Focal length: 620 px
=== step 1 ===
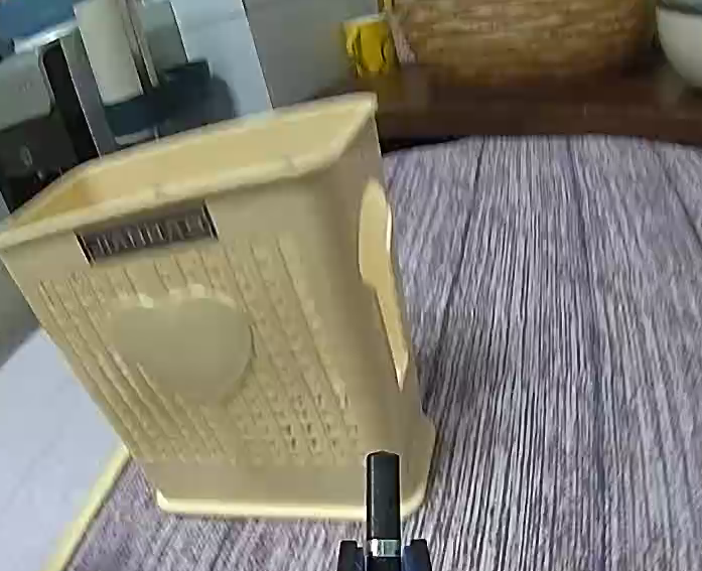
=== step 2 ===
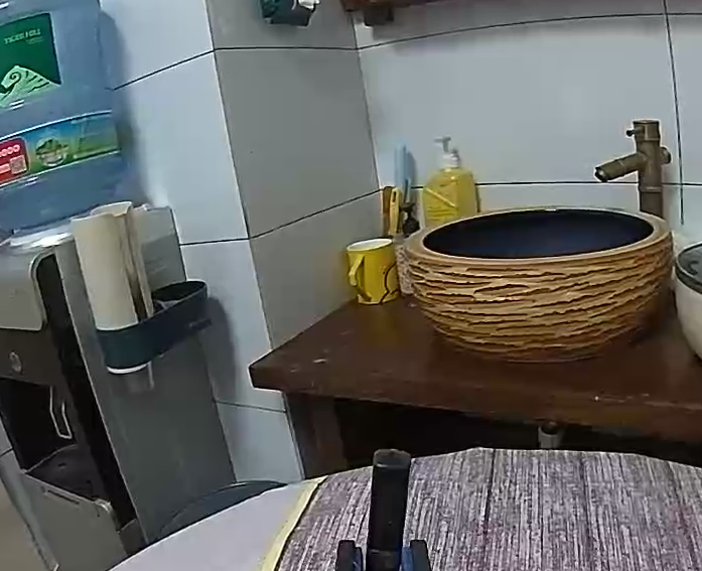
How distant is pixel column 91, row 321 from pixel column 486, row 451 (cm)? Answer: Around 60.2 cm, point to point.
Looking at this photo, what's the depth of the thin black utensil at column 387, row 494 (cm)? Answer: Looks like 11.4 cm.
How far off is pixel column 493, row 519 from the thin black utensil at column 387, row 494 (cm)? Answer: It's about 41.3 cm.
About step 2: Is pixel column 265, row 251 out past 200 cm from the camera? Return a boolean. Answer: false
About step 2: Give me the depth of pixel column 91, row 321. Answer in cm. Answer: About 86.6 cm from the camera.
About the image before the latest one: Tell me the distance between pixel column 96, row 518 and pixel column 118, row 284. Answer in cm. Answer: Estimated: 15.4 cm.
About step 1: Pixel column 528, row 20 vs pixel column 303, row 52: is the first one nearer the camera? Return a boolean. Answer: true
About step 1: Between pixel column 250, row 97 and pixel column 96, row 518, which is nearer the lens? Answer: The closer one is pixel column 96, row 518.
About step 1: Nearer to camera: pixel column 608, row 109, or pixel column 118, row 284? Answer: Pixel column 118, row 284 is the nearer one.
